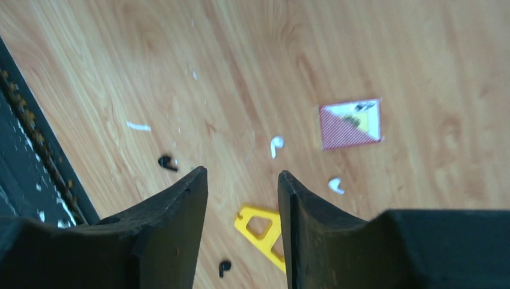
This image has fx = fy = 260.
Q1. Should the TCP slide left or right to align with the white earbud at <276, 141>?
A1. The white earbud at <276, 141>? right.

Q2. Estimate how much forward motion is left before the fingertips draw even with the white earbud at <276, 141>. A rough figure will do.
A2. 0.17 m from the fingertips.

